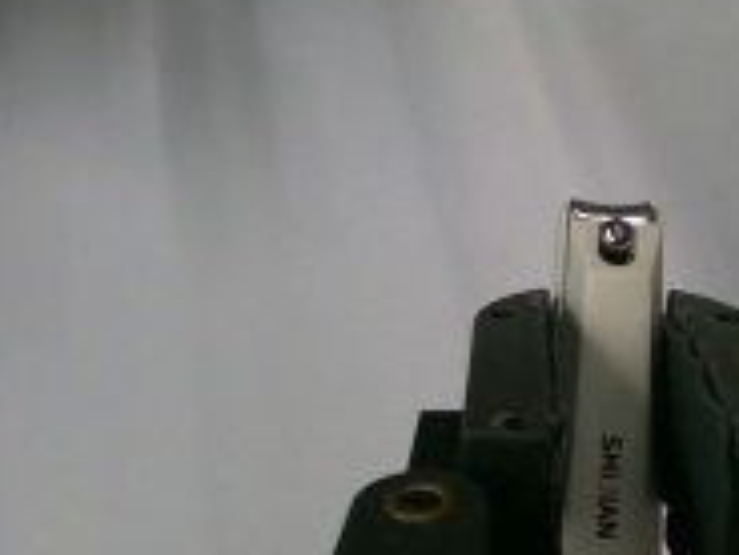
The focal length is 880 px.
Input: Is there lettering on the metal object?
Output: Yes, dark lettering
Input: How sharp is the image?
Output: Slightly blurry and grainy
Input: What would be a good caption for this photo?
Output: A dark gripper holds a shiny metal nail clipper in front of a pale background.
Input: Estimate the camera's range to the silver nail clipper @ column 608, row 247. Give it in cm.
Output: 9.1
